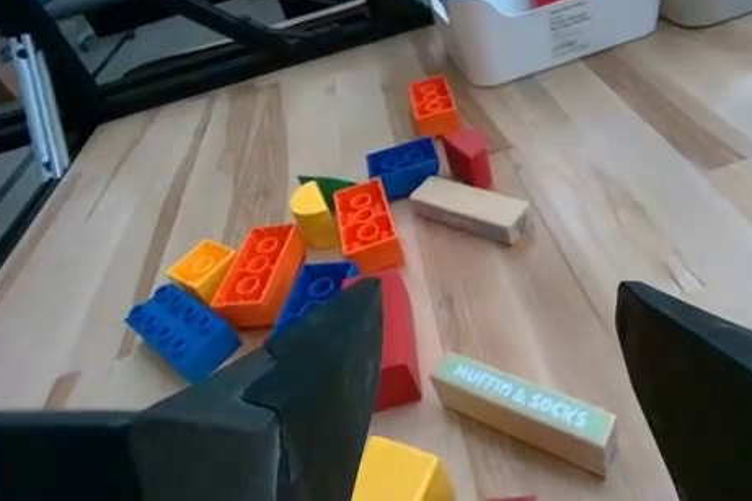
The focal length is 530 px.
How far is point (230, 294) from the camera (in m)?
0.290
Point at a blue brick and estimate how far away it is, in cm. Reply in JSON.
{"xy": [188, 335], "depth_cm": 27.4}
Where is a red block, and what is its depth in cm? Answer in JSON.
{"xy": [402, 379], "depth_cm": 23.0}
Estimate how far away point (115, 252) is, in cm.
39.0
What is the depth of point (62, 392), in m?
0.291
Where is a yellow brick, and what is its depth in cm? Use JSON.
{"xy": [402, 475], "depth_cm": 18.5}
